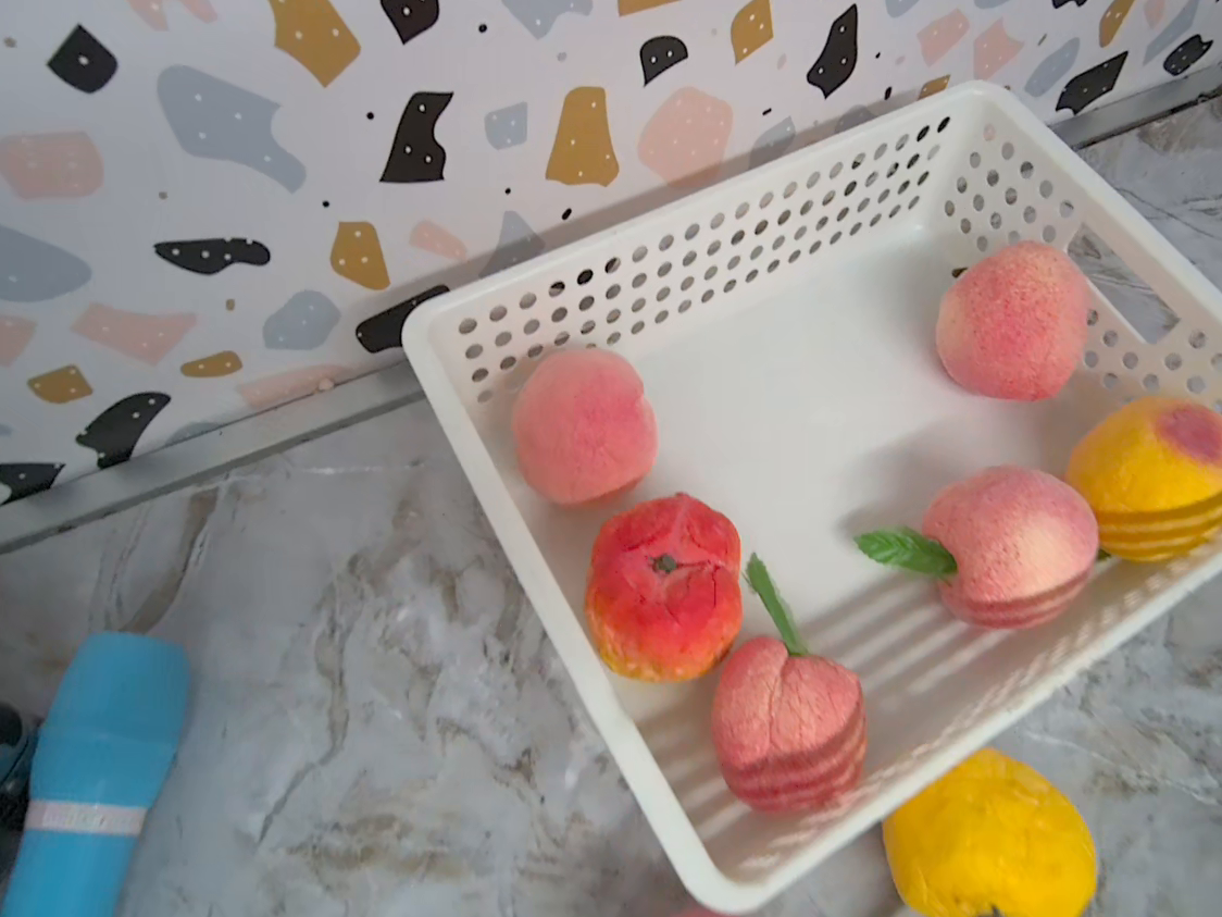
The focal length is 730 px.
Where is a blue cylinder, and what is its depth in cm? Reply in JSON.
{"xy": [115, 723], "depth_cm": 27.4}
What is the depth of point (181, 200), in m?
0.296
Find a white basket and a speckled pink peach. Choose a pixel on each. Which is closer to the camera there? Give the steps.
White basket: at (768, 293), depth ≈ 42.1 cm
Speckled pink peach: at (1013, 311), depth ≈ 35.4 cm
Comparison: 35.4 < 42.1
Answer: speckled pink peach
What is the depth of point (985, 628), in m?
0.326
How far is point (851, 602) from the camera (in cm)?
35.5
